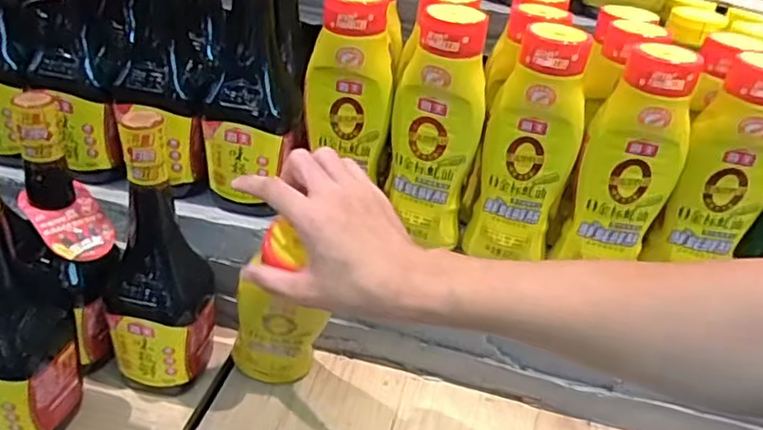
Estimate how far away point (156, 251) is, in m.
0.520
